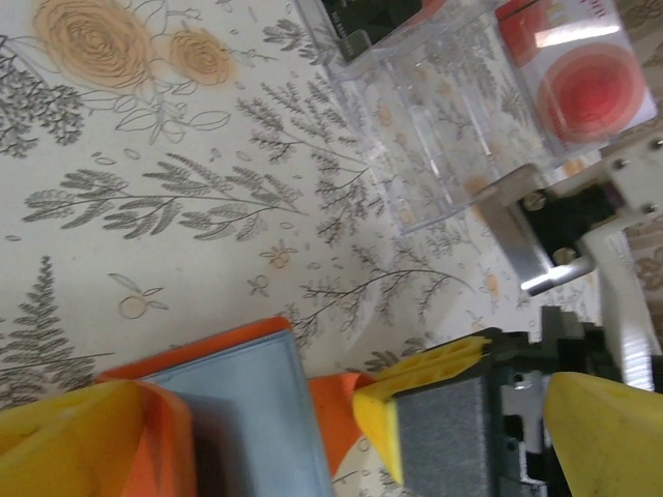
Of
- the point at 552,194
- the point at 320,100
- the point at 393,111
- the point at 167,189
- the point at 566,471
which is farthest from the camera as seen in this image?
the point at 393,111

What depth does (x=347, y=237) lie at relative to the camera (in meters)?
0.213

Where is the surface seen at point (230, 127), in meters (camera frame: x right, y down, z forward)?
(-0.048, -0.055, 0.183)

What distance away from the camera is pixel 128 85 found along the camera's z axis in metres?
0.158

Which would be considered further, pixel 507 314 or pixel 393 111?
pixel 507 314

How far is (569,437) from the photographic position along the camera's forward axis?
0.279 feet

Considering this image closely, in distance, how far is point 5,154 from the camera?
127mm

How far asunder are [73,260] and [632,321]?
0.179 meters

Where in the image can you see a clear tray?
(435,134)

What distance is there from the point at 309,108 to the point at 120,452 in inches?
7.13

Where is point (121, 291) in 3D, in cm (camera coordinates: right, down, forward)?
(-7.4, 1.5, 13.9)

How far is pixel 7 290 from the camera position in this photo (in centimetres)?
12.0

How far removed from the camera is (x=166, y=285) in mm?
149

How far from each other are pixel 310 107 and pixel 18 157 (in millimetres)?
135

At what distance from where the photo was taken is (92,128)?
0.478 feet

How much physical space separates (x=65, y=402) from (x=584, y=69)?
0.907 ft

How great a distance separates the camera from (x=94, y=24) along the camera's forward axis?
0.509ft

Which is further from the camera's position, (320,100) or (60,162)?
(320,100)
